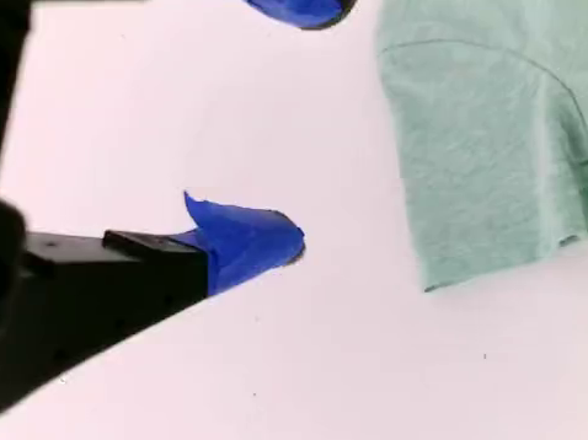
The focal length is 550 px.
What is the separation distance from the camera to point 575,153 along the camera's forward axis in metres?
0.22

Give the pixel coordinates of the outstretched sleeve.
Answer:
[506,165]

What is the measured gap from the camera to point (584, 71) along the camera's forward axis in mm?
218

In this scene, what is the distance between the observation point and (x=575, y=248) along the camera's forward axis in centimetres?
24.7

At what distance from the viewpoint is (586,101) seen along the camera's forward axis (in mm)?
217
